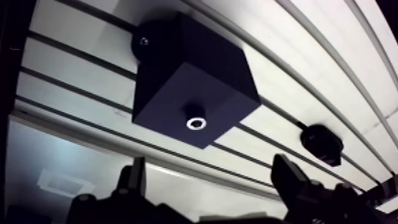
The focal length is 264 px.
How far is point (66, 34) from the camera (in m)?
0.22
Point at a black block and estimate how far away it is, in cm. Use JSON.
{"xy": [189, 75], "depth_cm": 17.2}
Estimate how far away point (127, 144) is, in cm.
36.4
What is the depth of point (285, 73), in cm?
25.5
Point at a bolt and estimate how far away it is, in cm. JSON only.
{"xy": [196, 123], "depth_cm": 20.3}
